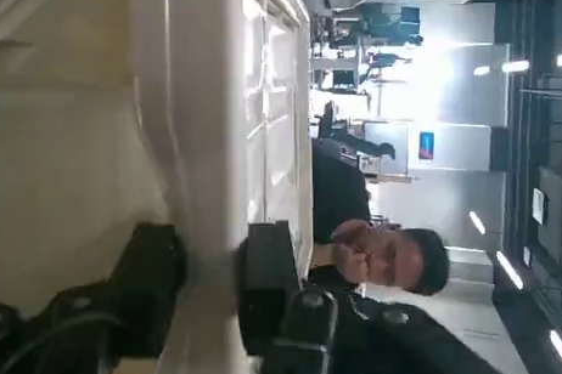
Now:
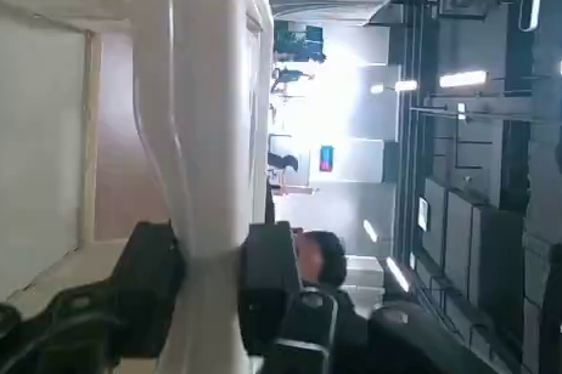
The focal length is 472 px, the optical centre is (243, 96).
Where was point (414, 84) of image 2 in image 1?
[525, 64]
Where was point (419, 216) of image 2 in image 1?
[533, 208]
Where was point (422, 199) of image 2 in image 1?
[537, 190]
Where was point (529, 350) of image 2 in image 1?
out of view
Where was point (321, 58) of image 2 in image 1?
[418, 41]
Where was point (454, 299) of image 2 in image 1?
out of view
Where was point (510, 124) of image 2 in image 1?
out of view
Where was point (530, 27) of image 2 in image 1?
out of view
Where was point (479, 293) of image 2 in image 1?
out of view
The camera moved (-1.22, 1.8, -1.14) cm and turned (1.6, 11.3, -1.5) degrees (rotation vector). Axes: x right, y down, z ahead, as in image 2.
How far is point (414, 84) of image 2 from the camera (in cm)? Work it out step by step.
Match in image 1: (525, 64)
Lens distortion: small
Without the rotation = (525, 64) rotated by (-1.6, -11.3, 1.5) degrees = (411, 85)
Disparity in x = 411 − 414 = -3 px, too small to triangulate
Estimated depth ≈ 673.1 cm
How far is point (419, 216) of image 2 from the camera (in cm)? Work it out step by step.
Match in image 1: (533, 208)
Lens distortion: small
Without the rotation = (533, 208) rotated by (-1.6, -11.3, 1.5) degrees = (416, 217)
Disparity in x = 416 − 419 = -3 px, too small to triangulate
Estimated depth ≈ 671.1 cm
